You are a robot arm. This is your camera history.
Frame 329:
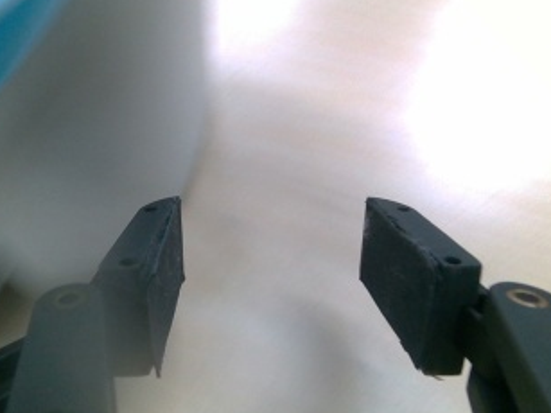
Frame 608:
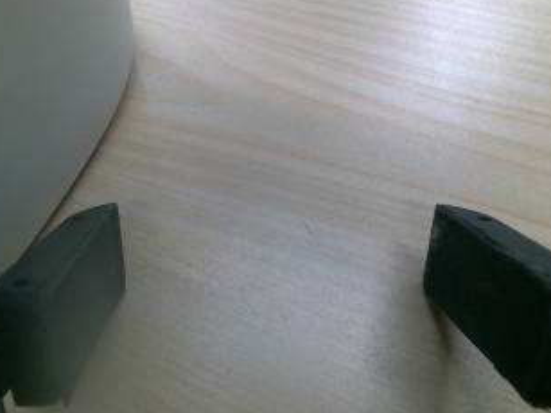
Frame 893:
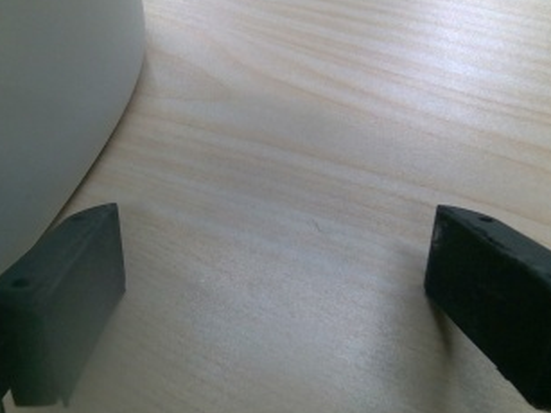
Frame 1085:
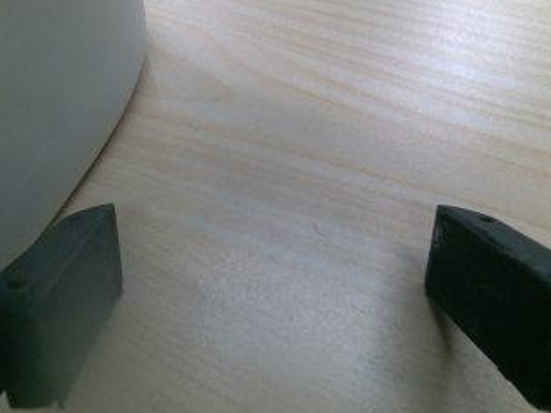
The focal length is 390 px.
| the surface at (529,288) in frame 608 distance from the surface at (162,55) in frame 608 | 132 mm. |
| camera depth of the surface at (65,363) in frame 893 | 64 mm. |
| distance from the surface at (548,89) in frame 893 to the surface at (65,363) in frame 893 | 171 mm. |
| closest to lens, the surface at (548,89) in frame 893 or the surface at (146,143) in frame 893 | The surface at (146,143) in frame 893. |
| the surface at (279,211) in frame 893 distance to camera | 117 mm. |
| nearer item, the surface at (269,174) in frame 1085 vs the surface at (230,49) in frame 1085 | The surface at (269,174) in frame 1085. |
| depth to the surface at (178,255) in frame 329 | 102 mm. |
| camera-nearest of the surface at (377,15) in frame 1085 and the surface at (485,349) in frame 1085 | The surface at (485,349) in frame 1085. |
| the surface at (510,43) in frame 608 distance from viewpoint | 157 mm. |
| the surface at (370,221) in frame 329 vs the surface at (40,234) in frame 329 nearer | The surface at (370,221) in frame 329. |
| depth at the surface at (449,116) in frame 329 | 202 mm. |
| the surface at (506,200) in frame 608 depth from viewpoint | 125 mm. |
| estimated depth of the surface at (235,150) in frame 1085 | 124 mm. |
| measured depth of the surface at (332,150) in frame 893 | 128 mm. |
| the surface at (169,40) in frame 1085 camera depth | 145 mm. |
